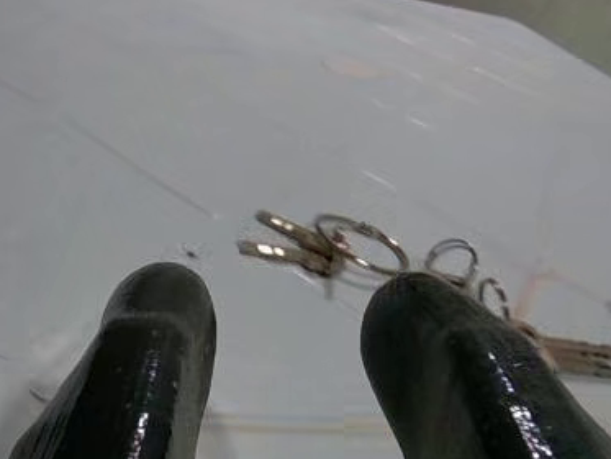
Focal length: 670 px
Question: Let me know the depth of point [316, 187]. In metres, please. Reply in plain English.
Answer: The z-distance from the camera to point [316, 187] is 0.316 metres.

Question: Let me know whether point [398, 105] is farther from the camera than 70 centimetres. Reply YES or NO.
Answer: NO

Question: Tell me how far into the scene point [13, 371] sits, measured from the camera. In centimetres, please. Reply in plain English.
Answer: The depth of point [13, 371] is 16.7 centimetres.

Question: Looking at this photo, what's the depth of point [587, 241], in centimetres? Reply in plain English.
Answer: From where the picture was taken, point [587, 241] is about 35.2 centimetres away.

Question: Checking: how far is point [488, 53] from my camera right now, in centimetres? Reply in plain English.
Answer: The range from the camera to point [488, 53] is 74.5 centimetres.

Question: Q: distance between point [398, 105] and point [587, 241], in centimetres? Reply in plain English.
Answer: The distance from point [398, 105] to point [587, 241] is 17.5 centimetres.

